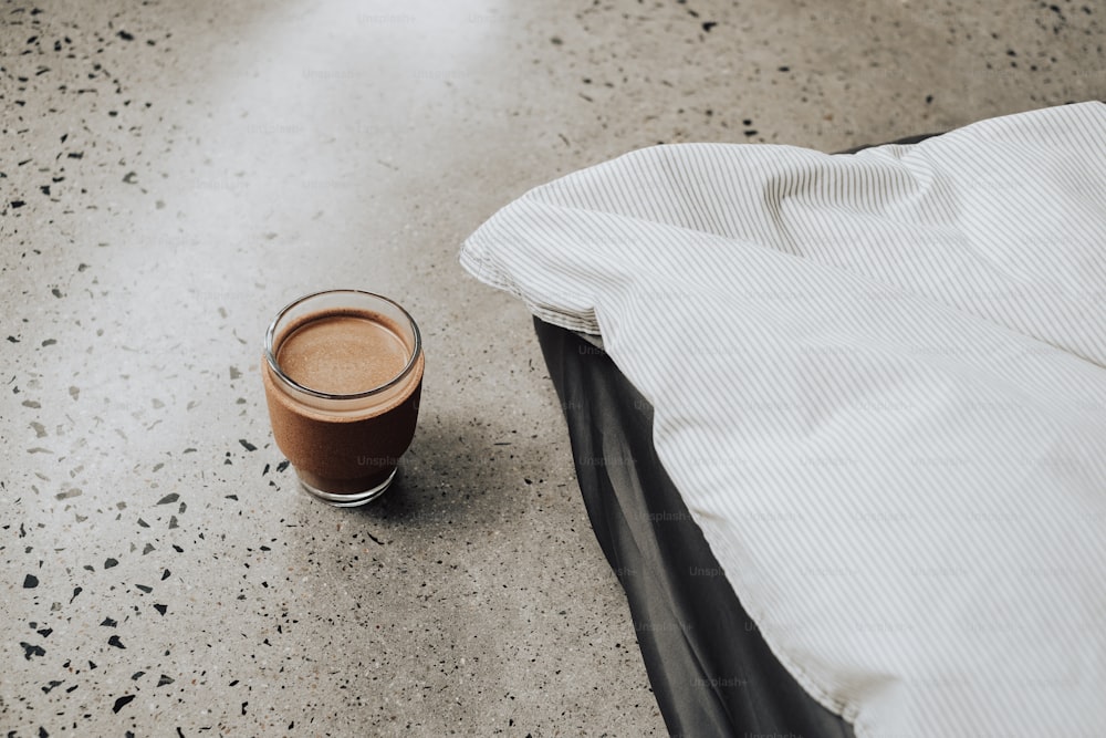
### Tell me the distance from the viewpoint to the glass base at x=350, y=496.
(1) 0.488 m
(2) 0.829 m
(2) 0.829 m

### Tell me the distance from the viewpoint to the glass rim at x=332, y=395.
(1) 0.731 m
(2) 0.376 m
(1) 0.731 m

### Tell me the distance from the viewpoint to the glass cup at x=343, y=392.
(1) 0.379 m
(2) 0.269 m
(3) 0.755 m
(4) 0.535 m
(3) 0.755 m

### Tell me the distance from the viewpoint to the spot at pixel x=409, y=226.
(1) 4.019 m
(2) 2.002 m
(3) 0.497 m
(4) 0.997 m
(4) 0.997 m

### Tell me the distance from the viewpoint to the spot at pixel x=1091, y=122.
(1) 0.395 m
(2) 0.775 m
(2) 0.775 m

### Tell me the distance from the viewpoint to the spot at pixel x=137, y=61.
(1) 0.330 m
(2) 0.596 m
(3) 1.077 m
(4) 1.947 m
(3) 1.077 m

